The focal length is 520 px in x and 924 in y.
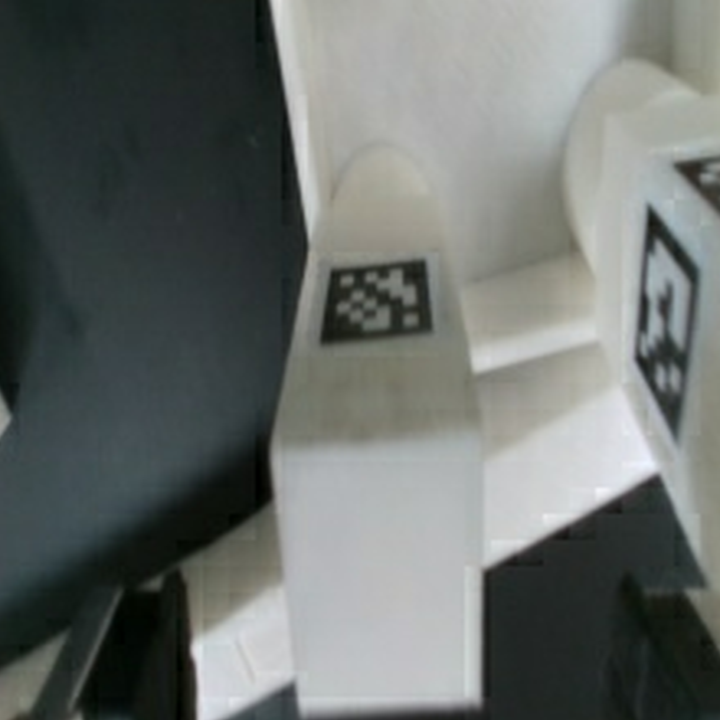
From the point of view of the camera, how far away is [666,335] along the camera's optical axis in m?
0.098

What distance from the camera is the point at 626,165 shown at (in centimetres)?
11.0

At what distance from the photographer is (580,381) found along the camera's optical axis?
13.7 cm

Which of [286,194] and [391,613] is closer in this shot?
[391,613]

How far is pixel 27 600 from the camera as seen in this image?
203mm

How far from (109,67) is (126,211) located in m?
0.024

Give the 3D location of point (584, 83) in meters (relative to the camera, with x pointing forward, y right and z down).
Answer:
(0.142, 0.062, -0.043)

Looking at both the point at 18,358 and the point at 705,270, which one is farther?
the point at 18,358

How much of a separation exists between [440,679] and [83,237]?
0.136m

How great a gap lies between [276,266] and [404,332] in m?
0.081

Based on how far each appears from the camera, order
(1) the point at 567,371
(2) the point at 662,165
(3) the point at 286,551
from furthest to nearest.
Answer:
(1) the point at 567,371, (2) the point at 662,165, (3) the point at 286,551

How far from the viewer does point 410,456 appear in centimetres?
7.4

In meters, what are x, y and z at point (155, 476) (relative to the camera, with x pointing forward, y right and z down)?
(0.186, -0.073, 0.023)

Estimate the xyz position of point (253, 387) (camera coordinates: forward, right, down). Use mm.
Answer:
(174, -36, 5)

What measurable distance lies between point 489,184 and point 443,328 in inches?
2.77

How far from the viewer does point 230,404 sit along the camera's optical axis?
176mm

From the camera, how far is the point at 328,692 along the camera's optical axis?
86mm

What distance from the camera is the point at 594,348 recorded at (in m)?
0.138

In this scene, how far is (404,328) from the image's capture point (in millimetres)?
91

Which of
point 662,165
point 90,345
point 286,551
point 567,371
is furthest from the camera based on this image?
point 90,345

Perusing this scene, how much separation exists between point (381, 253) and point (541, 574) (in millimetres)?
116

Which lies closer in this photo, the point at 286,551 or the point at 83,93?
the point at 286,551

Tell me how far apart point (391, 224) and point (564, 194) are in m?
0.061
